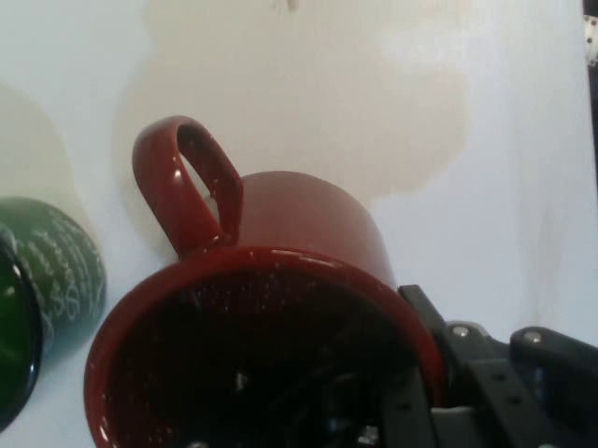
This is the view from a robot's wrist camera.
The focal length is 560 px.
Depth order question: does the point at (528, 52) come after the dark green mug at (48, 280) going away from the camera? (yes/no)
yes

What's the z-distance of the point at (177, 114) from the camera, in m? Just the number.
0.258

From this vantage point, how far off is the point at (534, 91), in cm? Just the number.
25.2

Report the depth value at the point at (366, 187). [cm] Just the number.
26.0

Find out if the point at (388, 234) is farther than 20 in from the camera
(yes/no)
no

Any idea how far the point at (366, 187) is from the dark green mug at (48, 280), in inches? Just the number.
5.5

